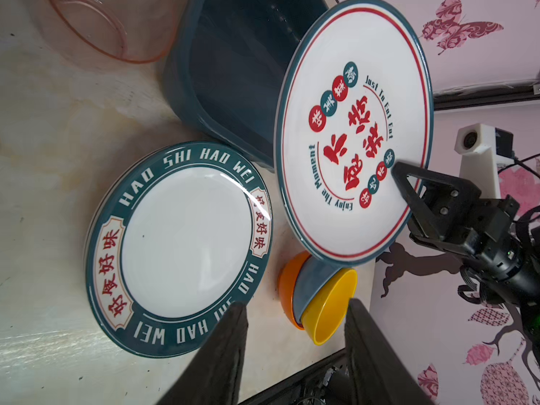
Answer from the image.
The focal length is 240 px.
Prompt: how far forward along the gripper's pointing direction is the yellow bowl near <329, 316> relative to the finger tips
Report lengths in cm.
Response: about 17.9 centimeters

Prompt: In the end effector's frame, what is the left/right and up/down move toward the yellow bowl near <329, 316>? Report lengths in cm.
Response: right by 5.9 centimeters, then down by 25.3 centimeters

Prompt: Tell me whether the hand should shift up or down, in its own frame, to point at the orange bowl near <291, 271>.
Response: down

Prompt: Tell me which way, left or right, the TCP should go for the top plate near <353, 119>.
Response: right

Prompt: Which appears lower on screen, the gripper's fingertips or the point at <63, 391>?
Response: the point at <63, 391>

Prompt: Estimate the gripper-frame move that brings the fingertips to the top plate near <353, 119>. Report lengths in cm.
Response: right by 5.5 centimeters, then up by 3.5 centimeters, then forward by 14.6 centimeters

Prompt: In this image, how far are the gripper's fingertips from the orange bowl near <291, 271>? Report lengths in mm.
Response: about 286 millimeters

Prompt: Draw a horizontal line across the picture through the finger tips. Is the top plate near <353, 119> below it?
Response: no

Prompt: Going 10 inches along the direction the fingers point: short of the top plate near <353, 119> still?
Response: no

